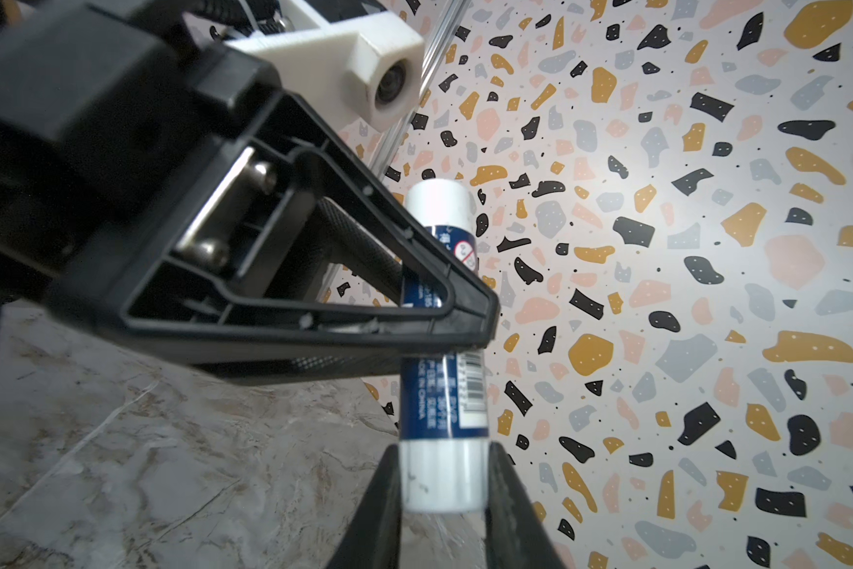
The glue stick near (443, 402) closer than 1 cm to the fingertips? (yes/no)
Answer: no
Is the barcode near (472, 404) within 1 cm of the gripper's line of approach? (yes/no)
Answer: no
